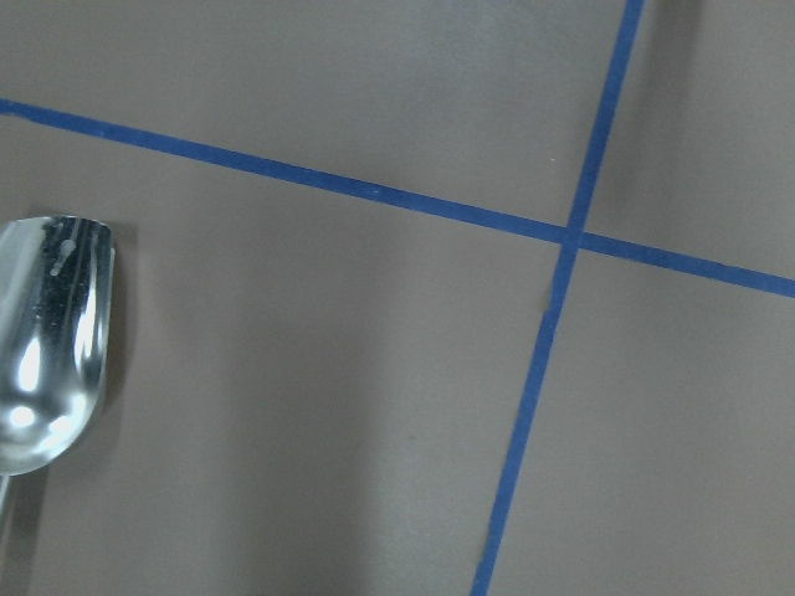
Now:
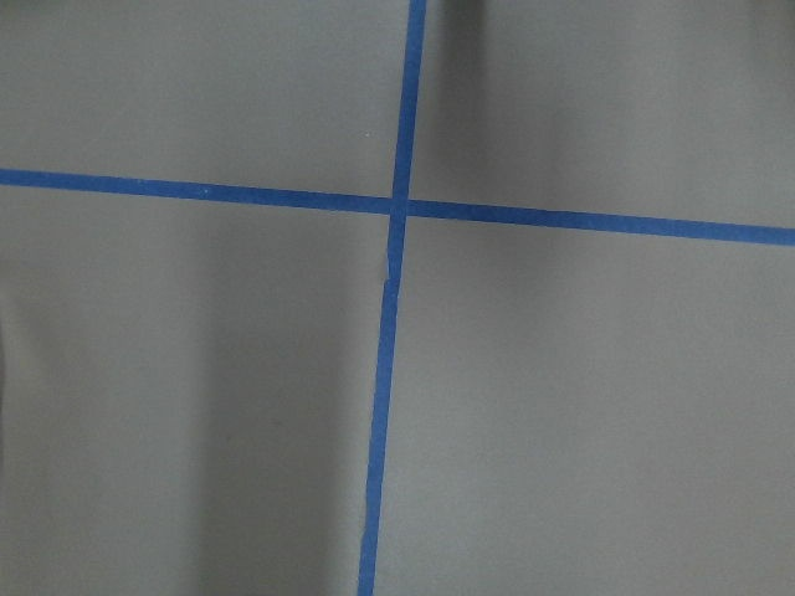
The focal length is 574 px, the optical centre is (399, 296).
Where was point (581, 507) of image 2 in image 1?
[705, 564]
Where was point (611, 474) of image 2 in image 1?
[740, 537]
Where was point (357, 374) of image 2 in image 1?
[501, 400]
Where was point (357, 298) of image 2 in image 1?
[513, 324]
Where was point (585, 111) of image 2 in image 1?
[779, 169]
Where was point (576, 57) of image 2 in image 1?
[779, 114]
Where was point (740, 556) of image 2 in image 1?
out of view
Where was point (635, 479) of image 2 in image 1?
[763, 545]
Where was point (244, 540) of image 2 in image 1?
[358, 549]
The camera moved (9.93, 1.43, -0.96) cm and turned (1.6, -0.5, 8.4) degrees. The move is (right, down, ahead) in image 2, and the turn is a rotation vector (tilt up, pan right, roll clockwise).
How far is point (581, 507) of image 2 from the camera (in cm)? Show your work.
In image 1: (705, 564)
Lens distortion: small
Without the rotation = (705, 564) rotated by (-1.6, 0.5, -8.4) degrees = (753, 536)
Disparity in x = 753 - 581 = 172 px
Pixels from centre = 753 - 399 = 354 px
Depth = (focal length * move right - pixels from centre * move ahead) / disparity = (574 * 9.93 - 354 * (-0.96)) / 172 = (5699.82 - (-339.84)) / 172 = 6039.66 / 172 = 35.1 cm
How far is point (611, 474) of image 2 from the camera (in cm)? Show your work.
In image 1: (740, 537)
Lens distortion: small
Without the rotation = (740, 537) rotated by (-1.6, 0.5, -8.4) degrees = (784, 503)
Disparity in x = 784 - 611 = 173 px
Pixels from centre = 784 - 399 = 385 px
Depth = (focal length * move right - pixels from centre * move ahead) / disparity = (574 * 9.93 - 385 * (-0.96)) / 173 = (5699.82 - (-369.6)) / 173 = 6069.42 / 173 = 35.1 cm
